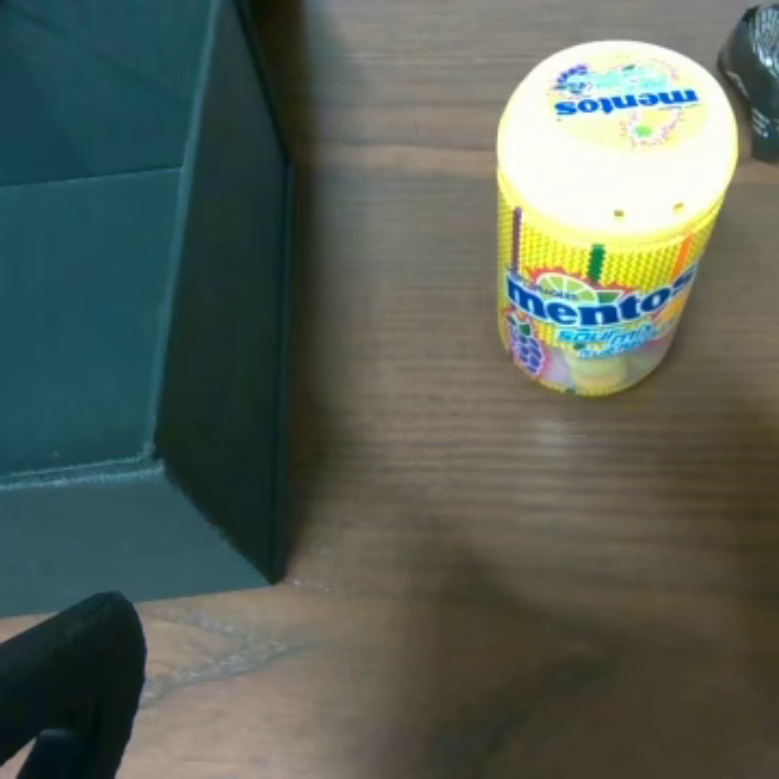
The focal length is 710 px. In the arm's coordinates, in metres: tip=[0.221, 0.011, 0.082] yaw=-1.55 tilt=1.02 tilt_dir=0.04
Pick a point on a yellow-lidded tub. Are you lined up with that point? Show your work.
Yellow-lidded tub: at (617, 148)
Spot straight below the gripper: (487, 739)
Offset right in the image ≈ 0.030 m
Offset up in the image ≈ 0.102 m
Image right, in the arm's axes = (cos(yaw), sin(yaw)) = (cos(-1.55), sin(-1.55)) = (0.021, -1.000)
Image up, in the arm's axes = (-sin(yaw), cos(yaw)) = (1.000, 0.021)
Move = offset right × image right + offset up × image up = 0.030 × (0.021, -1.000) + 0.102 × (1.000, 0.021) = (0.103, -0.028) m
New position = tip + move = (0.221, 0.011) + (0.103, -0.028) = (0.324, -0.017) m
Distance to move = √(0.103² + (-0.028)²) = 0.107 m
Lined up (within 0.02 m)? 0.107 ≥ 0.02, so no
